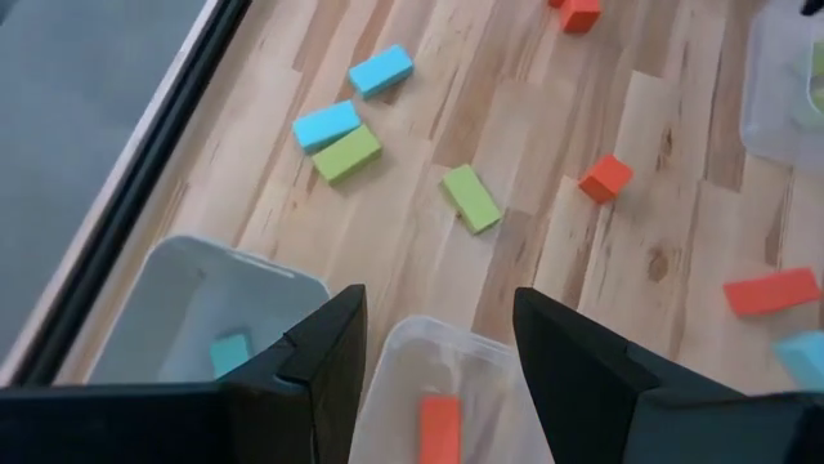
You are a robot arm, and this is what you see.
Operator: Would moving the red-orange cube at pixel <608, 175> leftward in the camera view bring it horizontally closer to the red block at pixel <765, 295>?
Robot: no
Operator: Would a robot be mistaken if it reported that the red block at pixel <765, 295> appears left of the green block at pixel <470, 197> in the camera image?
Robot: yes
Operator: Seen from the camera, does reaching the red-orange cube at pixel <608, 175> from its left put the hand between the green block at pixel <470, 197> and the red-orange cube at pixel <608, 175>?
Robot: yes
